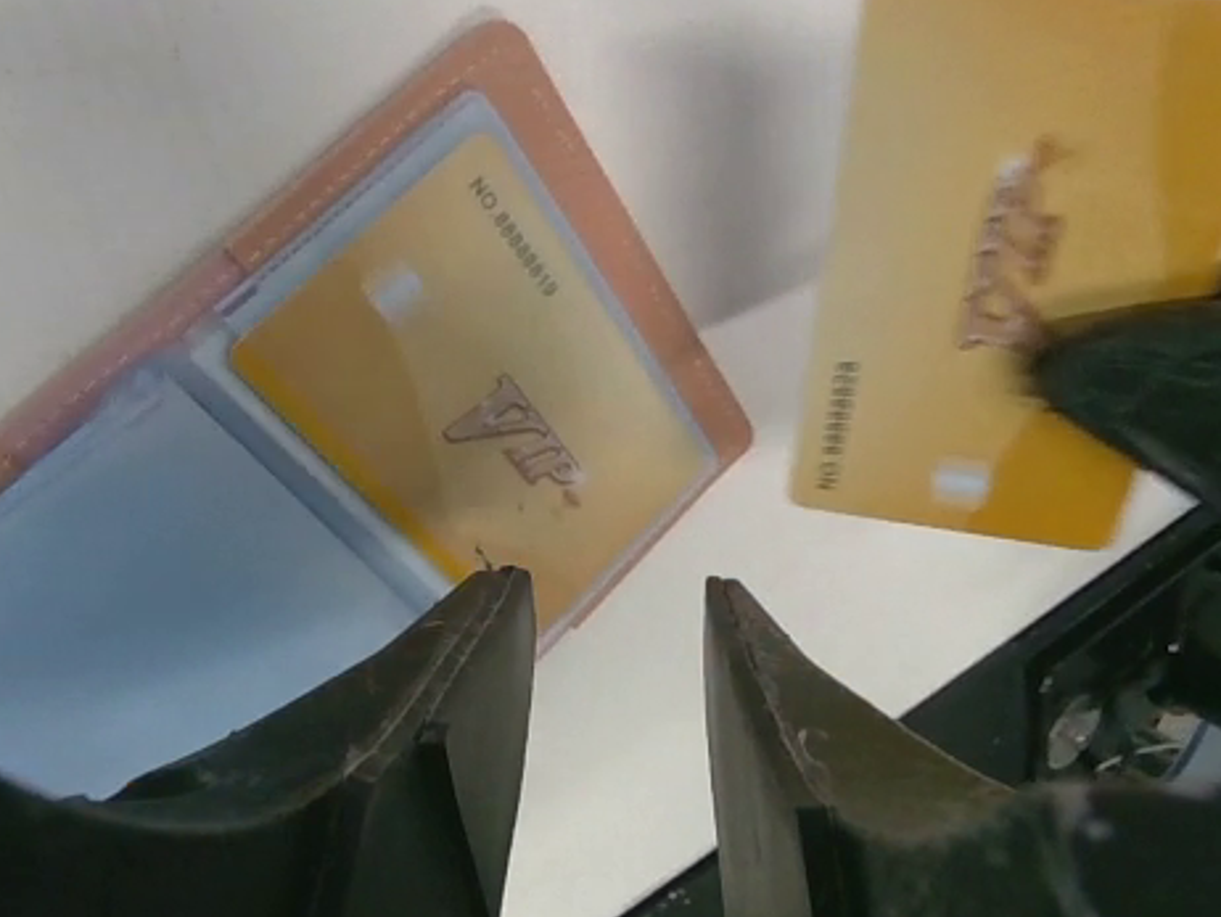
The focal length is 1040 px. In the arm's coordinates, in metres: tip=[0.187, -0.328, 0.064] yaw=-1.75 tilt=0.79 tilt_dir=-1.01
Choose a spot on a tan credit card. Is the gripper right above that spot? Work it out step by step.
Tan credit card: pixel (1053, 141)
Spot straight below the gripper: (458, 479)
Gap right in the picture ≈ 0.052 m
Gap up in the picture ≈ 0.061 m
Picture right, in the arm's axes = (cos(yaw), sin(yaw)) = (cos(-1.75), sin(-1.75)) = (-0.178, -0.984)
Picture up, in the arm's axes = (-sin(yaw), cos(yaw)) = (0.984, -0.178)
Move = gap right × picture right + gap up × picture up = 0.052 × (-0.178, -0.984) + 0.061 × (0.984, -0.178) = (0.051, -0.062) m
Target = tip + move = (0.187, -0.328) + (0.051, -0.062) = (0.238, -0.390) m
Length of the move = √(0.051² + (-0.062)²) = 0.080 m
Lined up (within 0.02 m)? 0.080 ≥ 0.02, so no
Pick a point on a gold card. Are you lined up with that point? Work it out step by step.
Gold card: pixel (450, 360)
Spot straight below the gripper: (458, 479)
Gap right in the picture ≈ 0.000 m
Gap up in the picture ≈ 0.022 m
Picture right, in the arm's axes = (cos(yaw), sin(yaw)) = (cos(-1.75), sin(-1.75)) = (-0.178, -0.984)
Picture up, in the arm's axes = (-sin(yaw), cos(yaw)) = (0.984, -0.178)
Move = gap right × picture right + gap up × picture up = 0.000 × (-0.178, -0.984) + 0.022 × (0.984, -0.178) = (0.022, -0.004) m
Target = tip + move = (0.187, -0.328) + (0.022, -0.004) = (0.209, -0.332) m
Length of the move = √(0.022² + (-0.004)²) = 0.022 m
Lined up (within 0.02 m)? 0.022 ≥ 0.02, so no
